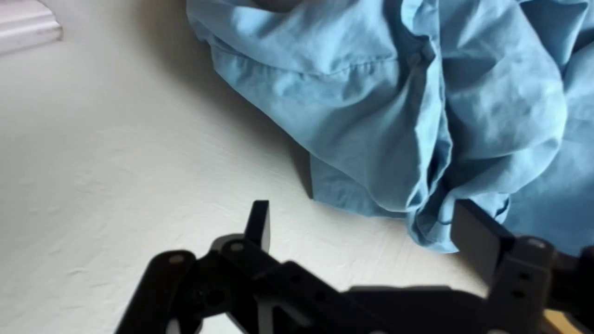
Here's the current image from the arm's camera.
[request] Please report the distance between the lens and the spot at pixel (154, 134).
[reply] Depth: 10.4 inches.
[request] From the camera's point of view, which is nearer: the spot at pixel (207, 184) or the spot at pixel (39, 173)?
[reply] Pretty sure it's the spot at pixel (39, 173).
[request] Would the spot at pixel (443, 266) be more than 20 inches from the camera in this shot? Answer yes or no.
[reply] No
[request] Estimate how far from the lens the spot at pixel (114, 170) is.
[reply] Maybe 9.2 inches.
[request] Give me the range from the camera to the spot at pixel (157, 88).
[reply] I'd estimate 11.3 inches.
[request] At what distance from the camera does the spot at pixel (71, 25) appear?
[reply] Looks like 10.9 inches.
